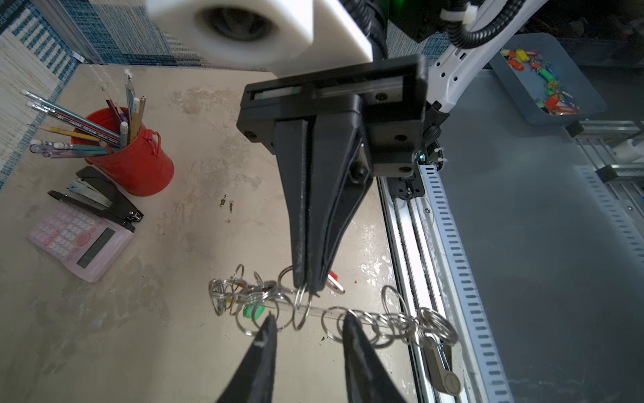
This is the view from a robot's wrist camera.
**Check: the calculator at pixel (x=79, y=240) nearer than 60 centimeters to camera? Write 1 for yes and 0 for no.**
1

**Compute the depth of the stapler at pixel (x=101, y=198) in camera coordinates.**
~0.389 meters

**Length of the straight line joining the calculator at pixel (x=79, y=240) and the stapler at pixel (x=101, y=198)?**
~0.069 meters

